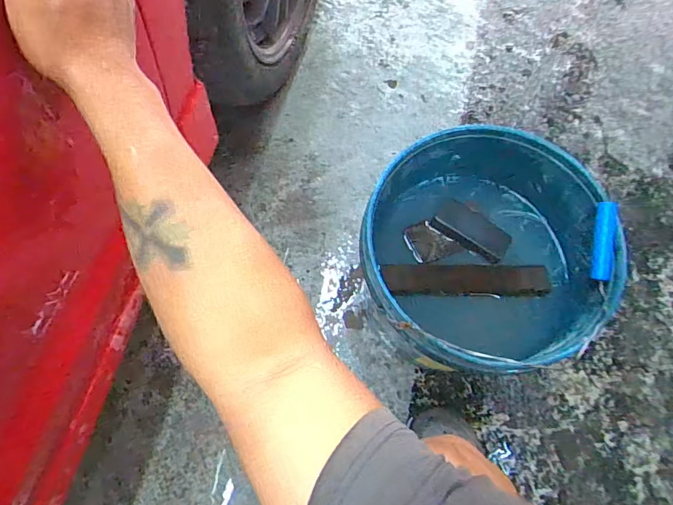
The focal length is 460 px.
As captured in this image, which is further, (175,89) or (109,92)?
(175,89)

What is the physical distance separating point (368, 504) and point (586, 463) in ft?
2.391

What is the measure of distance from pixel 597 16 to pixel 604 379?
945 mm

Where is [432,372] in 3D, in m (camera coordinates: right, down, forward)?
(0.171, 0.213, 0.821)

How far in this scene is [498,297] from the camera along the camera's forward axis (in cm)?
72.6

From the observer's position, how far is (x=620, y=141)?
42.13 inches

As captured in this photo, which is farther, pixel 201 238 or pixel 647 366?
pixel 647 366

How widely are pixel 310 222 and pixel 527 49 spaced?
2.274 feet

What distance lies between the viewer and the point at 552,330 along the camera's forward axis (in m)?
0.670

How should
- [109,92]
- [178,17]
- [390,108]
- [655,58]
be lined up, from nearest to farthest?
[109,92] → [178,17] → [390,108] → [655,58]

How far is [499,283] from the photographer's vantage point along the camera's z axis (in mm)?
710

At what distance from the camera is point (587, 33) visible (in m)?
1.178

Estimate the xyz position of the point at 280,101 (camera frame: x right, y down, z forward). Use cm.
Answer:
(-12.0, -32.3, 98.7)

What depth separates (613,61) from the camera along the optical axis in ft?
3.835

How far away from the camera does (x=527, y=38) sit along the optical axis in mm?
1117

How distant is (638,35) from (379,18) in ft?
2.274

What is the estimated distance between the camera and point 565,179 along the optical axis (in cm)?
62.2

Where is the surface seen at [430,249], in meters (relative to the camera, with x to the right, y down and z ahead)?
(0.138, -0.005, 0.674)

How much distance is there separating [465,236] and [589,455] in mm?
479

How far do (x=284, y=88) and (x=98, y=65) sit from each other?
2.377 feet

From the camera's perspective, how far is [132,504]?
2.437ft

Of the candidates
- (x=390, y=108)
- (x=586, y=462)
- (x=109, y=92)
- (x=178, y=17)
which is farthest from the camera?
(x=390, y=108)

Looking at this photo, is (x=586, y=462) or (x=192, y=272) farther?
(x=586, y=462)
